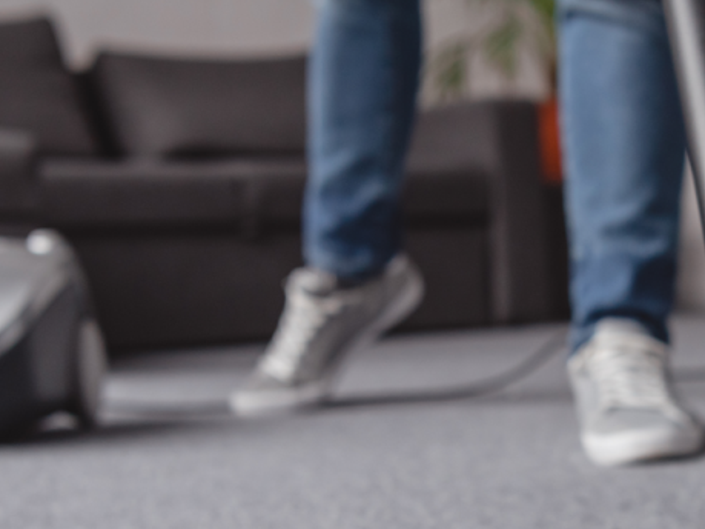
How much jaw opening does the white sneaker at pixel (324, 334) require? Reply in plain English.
About 0.09 meters, judging by the image.
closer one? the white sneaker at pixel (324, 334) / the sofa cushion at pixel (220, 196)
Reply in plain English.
The white sneaker is closer.
